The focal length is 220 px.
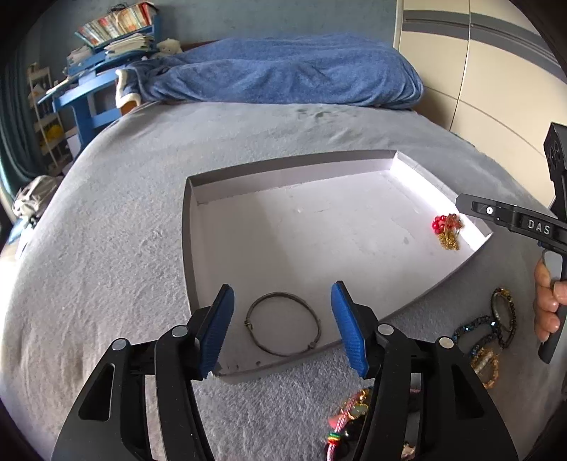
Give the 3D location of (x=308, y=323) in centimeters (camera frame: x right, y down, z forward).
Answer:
(1.6, 6.0, 13.8)

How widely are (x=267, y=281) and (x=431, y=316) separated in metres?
0.137

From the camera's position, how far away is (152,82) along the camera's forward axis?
0.597 metres

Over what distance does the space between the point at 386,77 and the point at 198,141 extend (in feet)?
2.778

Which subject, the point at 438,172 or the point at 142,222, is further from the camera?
the point at 438,172

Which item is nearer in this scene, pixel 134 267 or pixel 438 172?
pixel 134 267

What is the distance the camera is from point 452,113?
3.252ft

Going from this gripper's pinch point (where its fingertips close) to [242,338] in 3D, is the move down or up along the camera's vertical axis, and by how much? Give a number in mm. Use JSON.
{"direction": "down", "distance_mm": 31}

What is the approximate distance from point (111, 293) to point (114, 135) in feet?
1.541

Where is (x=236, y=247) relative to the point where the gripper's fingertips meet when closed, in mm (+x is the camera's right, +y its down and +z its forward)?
(-40, -24, 54)

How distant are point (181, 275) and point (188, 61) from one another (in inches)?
45.15

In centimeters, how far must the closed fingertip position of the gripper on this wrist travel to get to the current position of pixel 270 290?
2.7

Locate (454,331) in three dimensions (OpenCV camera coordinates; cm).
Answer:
(13.9, 7.9, 12.5)

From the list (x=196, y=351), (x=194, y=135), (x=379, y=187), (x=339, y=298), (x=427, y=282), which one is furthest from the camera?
(x=194, y=135)

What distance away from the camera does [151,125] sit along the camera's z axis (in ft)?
1.560

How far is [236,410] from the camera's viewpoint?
3.72 inches

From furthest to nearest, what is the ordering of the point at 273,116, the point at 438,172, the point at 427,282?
the point at 273,116 > the point at 438,172 > the point at 427,282

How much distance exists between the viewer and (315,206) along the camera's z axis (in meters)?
0.228

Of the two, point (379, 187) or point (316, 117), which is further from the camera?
point (316, 117)

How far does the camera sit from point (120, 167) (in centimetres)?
29.6

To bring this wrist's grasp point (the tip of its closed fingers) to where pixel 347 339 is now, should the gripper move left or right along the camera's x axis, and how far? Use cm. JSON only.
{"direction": "right", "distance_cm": 2.8}

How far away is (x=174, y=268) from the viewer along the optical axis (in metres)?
0.166

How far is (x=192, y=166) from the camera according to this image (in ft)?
0.971

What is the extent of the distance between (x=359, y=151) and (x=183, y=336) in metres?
0.278

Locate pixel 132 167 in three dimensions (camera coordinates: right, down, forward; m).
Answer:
(-0.259, -0.114, 0.294)

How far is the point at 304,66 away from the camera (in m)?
0.713

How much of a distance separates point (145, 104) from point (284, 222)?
2.636ft
